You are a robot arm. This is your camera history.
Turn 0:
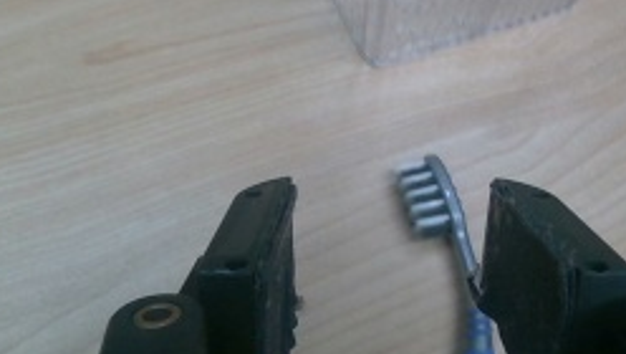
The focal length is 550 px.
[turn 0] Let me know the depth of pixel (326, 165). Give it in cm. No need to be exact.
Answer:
20
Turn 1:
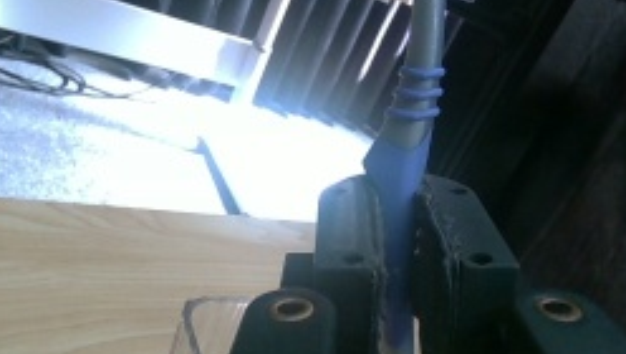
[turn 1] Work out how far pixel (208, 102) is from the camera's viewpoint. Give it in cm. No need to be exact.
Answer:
227
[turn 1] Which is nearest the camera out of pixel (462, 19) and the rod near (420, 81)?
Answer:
rod near (420, 81)
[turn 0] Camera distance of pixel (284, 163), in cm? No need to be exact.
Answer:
20
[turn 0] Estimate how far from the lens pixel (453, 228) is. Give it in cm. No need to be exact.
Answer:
18
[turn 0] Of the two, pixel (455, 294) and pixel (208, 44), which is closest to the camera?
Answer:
pixel (455, 294)
